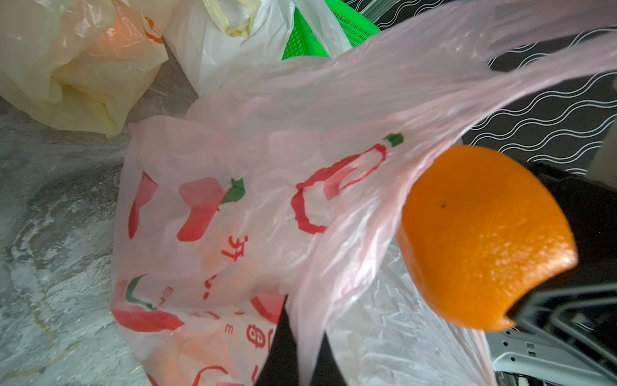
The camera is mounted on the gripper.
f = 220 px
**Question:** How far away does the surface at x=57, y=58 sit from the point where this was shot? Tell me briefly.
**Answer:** It's roughly 15.5 centimeters from the lens.

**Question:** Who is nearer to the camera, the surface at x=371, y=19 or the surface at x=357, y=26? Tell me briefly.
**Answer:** It looks like the surface at x=357, y=26 is nearer.

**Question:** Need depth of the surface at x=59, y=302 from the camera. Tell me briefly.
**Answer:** Looks like 17.6 centimeters.

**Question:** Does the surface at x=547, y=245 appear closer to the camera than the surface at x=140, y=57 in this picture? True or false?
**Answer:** True.

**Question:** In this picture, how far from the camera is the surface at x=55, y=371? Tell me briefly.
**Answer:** The depth is 16.7 centimeters.

